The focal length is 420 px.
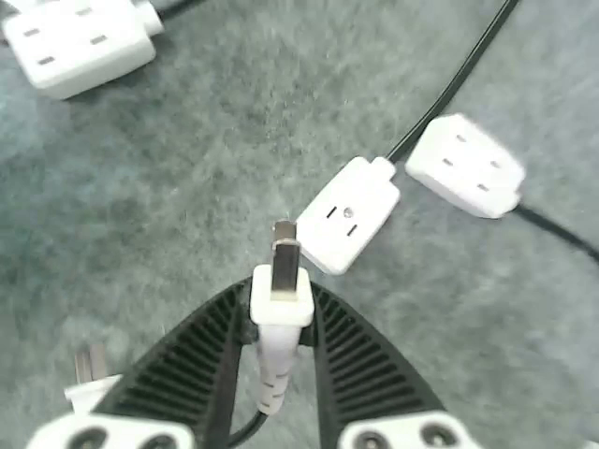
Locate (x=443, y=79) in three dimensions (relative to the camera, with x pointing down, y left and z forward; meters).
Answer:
(-0.072, -0.066, 0.208)

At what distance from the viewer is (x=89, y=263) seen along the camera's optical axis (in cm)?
18.6

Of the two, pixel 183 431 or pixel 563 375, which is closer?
pixel 183 431

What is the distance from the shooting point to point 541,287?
21.6cm

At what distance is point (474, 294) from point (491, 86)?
10.4cm

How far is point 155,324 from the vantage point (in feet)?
0.623

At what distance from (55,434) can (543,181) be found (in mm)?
225

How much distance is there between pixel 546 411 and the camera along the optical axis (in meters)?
0.216

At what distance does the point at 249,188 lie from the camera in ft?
0.641

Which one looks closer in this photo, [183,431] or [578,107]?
[183,431]

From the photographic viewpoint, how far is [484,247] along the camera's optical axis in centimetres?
21.1

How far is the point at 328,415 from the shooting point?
8.5cm

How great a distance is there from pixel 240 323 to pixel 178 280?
0.087 meters

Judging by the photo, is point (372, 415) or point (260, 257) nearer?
point (372, 415)

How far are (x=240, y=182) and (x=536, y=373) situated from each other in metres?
0.177

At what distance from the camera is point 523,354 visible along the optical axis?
214 mm

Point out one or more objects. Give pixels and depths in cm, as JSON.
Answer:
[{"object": "white two-prong plug", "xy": [282, 292], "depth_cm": 11.4}, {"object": "small white socket", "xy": [348, 213], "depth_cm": 18.3}]

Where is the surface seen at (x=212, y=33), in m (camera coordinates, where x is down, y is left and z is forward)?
(-0.087, 0.043, 0.192)
